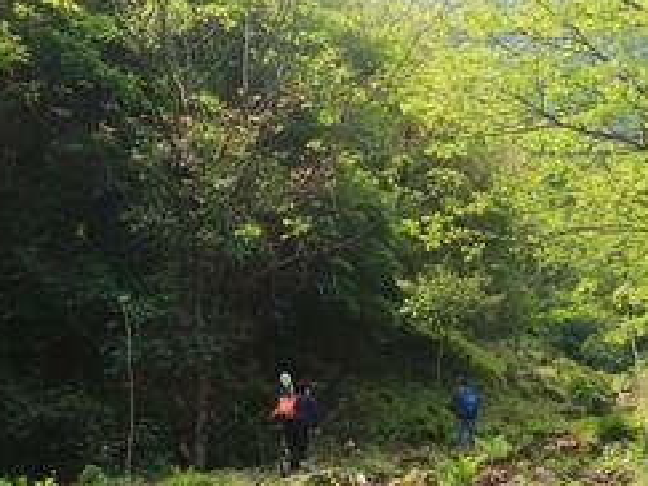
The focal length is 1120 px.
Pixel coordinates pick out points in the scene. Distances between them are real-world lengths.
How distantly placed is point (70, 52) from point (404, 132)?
302 inches

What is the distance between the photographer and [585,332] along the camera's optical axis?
4230 centimetres

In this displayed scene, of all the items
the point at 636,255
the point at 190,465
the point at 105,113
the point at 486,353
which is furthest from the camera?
the point at 486,353

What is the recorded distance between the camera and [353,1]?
80.6ft

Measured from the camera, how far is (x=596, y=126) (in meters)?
14.0

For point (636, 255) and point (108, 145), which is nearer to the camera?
point (636, 255)

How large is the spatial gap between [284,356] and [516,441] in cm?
680

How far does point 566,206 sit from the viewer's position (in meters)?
14.7

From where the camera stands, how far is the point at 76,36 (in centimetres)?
1973

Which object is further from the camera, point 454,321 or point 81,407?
point 454,321

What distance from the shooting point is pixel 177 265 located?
18.6 metres

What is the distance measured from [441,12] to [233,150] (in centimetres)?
413

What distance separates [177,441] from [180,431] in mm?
296

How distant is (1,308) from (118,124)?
3.87 meters

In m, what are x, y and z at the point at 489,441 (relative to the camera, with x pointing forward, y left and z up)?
(18.92, -2.82, -3.37)

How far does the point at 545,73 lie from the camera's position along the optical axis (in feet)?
44.7

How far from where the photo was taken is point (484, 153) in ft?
79.4

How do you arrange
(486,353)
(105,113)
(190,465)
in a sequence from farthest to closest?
(486,353) > (105,113) > (190,465)

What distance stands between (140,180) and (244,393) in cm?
535

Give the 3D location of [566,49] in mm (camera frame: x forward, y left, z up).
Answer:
(13719, -3017, 2402)

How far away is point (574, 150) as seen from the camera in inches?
559

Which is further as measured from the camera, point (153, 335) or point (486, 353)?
point (486, 353)

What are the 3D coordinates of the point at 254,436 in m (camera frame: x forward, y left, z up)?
(20.82, 1.27, -3.58)
